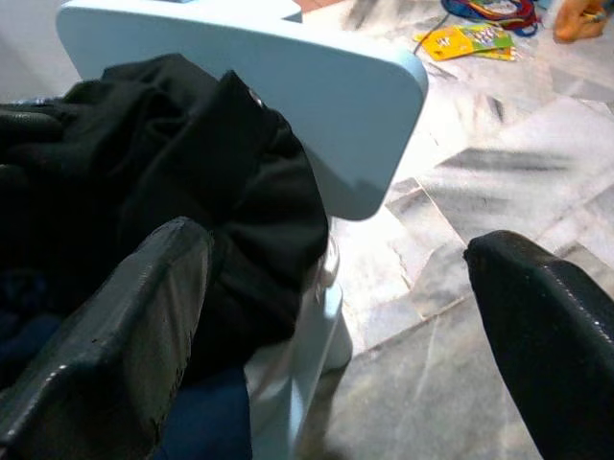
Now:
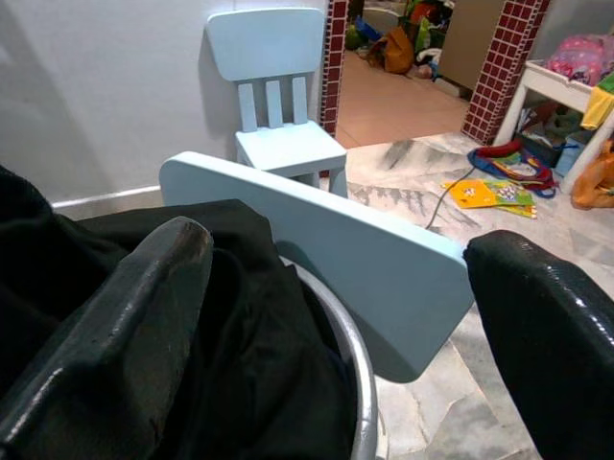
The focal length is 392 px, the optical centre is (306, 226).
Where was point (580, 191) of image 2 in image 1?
[564, 21]
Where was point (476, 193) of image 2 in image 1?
[451, 41]
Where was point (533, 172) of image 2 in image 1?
[514, 8]
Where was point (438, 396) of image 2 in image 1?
[419, 247]
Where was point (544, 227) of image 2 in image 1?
[523, 69]
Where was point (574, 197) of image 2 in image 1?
[556, 31]
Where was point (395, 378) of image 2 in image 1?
[354, 214]
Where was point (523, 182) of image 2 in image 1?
[502, 22]
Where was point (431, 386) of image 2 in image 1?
[411, 240]
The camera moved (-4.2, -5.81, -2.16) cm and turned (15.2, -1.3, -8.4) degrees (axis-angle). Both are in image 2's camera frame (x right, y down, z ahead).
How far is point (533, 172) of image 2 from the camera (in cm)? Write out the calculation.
In image 1: (514, 8)
Lens distortion: small
Corrected for the turn = (514, 8) rotated by (-15.2, 1.3, 8.4) degrees = (526, 156)
Parallax in y = 156 - 172 = -16 px
Pixels from centre = 156 - 226 = -70 px
Depth = (focal length × move down - pixels from centre × move ahead) / parallax = (392 × (-5.81) - (-70) × (-2.16)) / (-16) = (-2277.52 - 151.2) / (-16) = -2428.72 / (-16) = 151.8 cm
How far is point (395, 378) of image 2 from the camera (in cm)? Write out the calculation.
In image 1: (354, 214)
Lens distortion: small
Corrected for the turn = (354, 214) rotated by (-15.2, 1.3, 8.4) degrees = (358, 328)
Parallax in y = 328 - 378 = -50 px
Pixels from centre = 328 - 226 = 102 px
Depth = (focal length × move down - pixels from centre × move ahead) / parallax = (392 × (-5.81) - 102 × (-2.16)) / (-50) = (-2277.52 - (-220.32)) / (-50) = -2057.2 / (-50) = 41.1 cm
